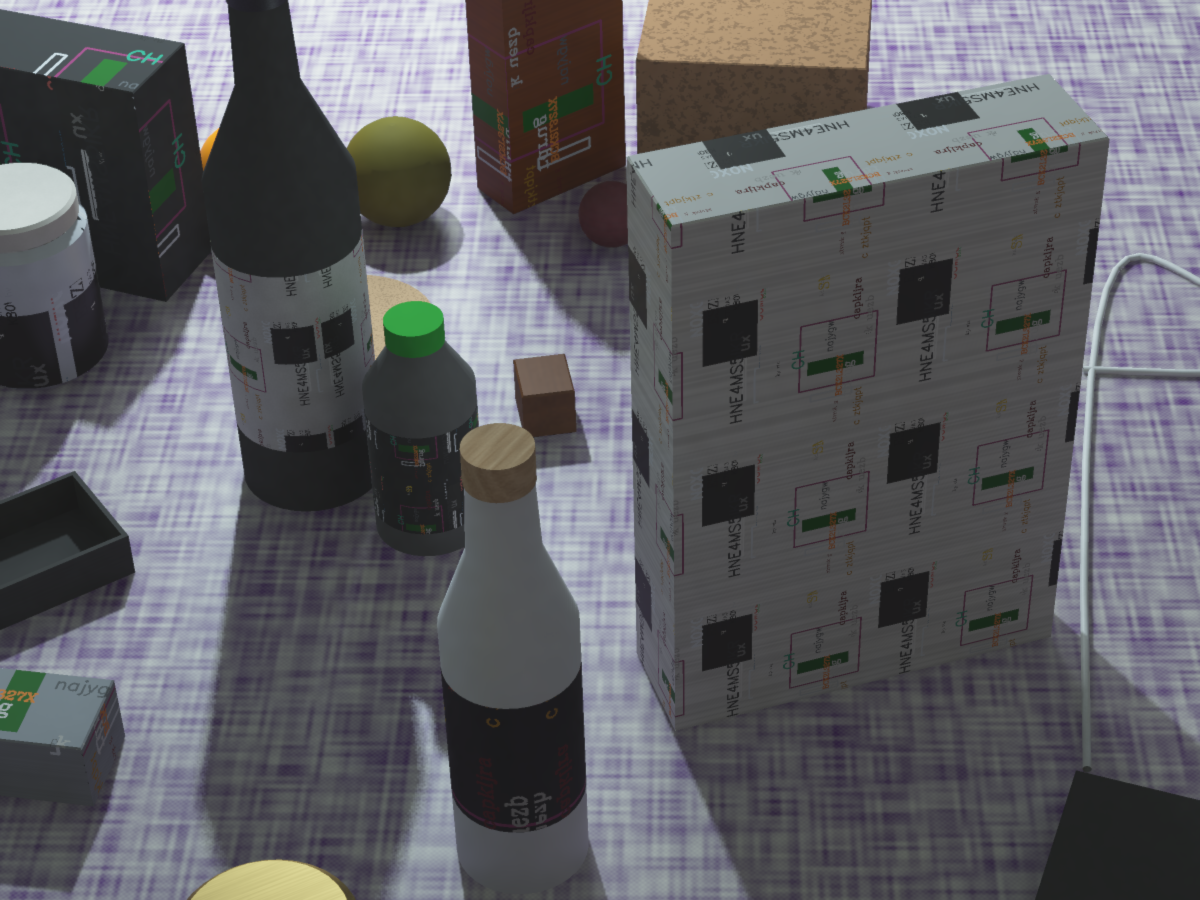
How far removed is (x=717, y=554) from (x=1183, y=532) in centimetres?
29.8

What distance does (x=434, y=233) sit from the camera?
154.0 cm

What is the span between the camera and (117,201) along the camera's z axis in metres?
1.455

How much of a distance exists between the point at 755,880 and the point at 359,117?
697 mm

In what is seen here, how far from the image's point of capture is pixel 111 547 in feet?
4.213

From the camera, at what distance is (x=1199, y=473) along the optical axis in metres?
1.344

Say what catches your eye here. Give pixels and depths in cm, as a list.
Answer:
- box (747, 66): 151.6 cm
- block (545, 395): 136.4 cm

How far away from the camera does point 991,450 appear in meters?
1.157

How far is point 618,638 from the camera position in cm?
125.5

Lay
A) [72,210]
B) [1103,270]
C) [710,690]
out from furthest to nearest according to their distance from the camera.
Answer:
1. [1103,270]
2. [72,210]
3. [710,690]

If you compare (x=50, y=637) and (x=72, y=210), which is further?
(x=72, y=210)

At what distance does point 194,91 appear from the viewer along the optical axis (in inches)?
66.09

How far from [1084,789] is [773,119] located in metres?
0.549

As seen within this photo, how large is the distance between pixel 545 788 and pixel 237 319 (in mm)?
321

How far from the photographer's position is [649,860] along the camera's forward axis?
114.0 cm

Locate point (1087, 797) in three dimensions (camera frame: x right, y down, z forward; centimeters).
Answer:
(21.7, 15.5, 112.7)

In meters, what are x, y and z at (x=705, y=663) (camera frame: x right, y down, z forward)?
(0.049, 0.100, 1.181)

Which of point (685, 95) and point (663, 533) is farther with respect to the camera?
point (685, 95)
